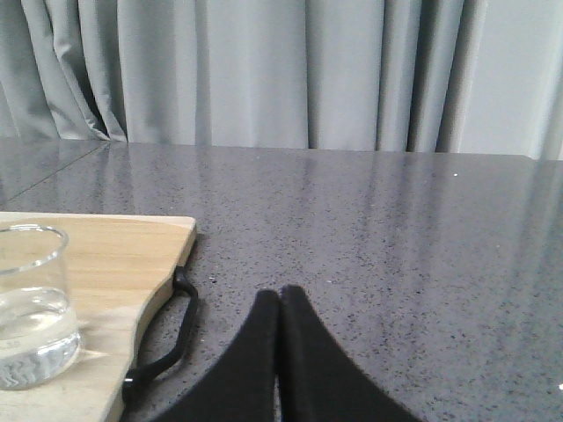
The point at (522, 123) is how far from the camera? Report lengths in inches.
around 27.2 inches
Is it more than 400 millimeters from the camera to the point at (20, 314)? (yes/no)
no
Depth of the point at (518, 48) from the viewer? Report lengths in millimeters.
around 649 millimeters
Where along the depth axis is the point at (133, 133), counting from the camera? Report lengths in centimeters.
around 70.1 centimeters
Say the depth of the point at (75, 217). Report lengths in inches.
around 14.6 inches
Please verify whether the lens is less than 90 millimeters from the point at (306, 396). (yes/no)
yes
